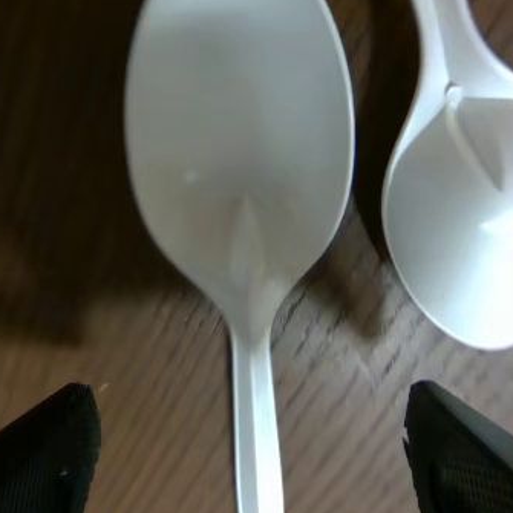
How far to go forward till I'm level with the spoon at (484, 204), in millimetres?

19

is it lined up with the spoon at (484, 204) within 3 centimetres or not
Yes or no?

no

